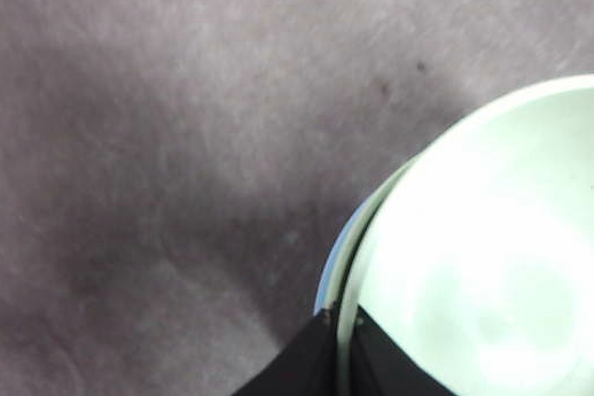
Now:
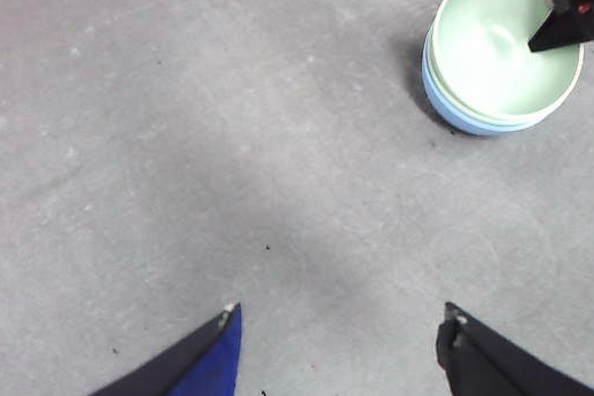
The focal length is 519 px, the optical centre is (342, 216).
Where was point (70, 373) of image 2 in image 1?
out of view
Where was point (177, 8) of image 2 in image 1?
out of view
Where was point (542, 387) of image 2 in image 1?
on the gripper
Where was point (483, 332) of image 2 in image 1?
on the gripper
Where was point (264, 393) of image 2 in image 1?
out of view
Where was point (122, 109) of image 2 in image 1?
out of view
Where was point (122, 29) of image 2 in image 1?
out of view
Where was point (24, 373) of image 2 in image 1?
out of view
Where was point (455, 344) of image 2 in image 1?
on the gripper
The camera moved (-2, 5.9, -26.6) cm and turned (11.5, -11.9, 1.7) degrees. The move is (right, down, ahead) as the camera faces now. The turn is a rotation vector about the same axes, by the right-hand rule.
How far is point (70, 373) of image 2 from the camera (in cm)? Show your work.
In image 1: out of view, so can't triangulate
Depth by eye: about 41.2 cm
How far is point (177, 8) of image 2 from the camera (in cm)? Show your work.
In image 1: out of view, so can't triangulate
Depth by eye: about 57.9 cm
